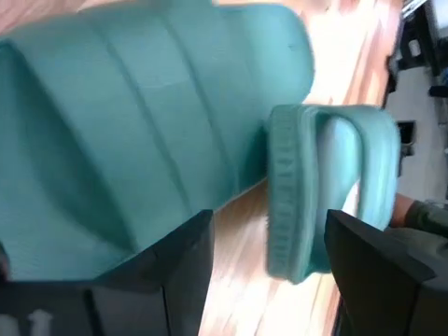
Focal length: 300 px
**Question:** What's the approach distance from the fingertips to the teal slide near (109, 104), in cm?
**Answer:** About 0.8 centimeters.

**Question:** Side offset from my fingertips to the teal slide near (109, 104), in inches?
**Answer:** It comes to 2.2 inches to the left.

